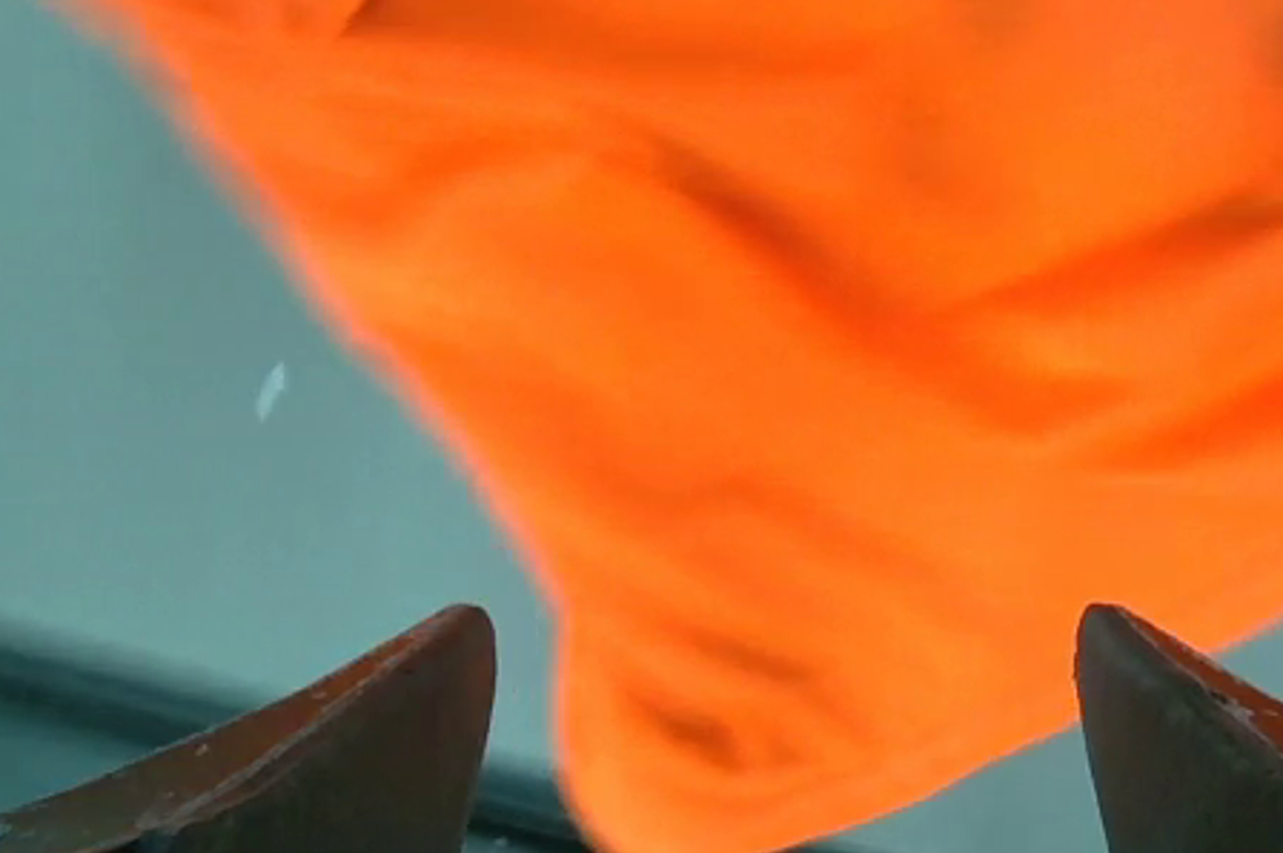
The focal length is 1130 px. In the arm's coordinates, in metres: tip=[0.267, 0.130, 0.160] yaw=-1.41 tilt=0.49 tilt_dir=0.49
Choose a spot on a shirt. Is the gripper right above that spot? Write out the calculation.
Shirt: at (894, 259)
Going straight down, the gripper lands at: (889, 324)
Gap right in the image ~ 0.001 m
Gap up in the image ~ 0.017 m
Image right, in the arm's axes = (cos(yaw), sin(yaw)) = (cos(-1.41), sin(-1.41)) = (0.160, -0.987)
Image up, in the arm's axes = (-sin(yaw), cos(yaw)) = (0.987, 0.160)
Move = gap right * image right + gap up * image up = 0.001 * (0.160, -0.987) + 0.017 * (0.987, 0.160) = (0.017, 0.002) m
Goal = tip + move = (0.267, 0.130) + (0.017, 0.002) = (0.284, 0.132) m
Distance to move = sqrt(0.017**2 + 0.002**2) = 0.017 m
Lined up (within 0.02 m)? 0.017 < 0.02, so yes
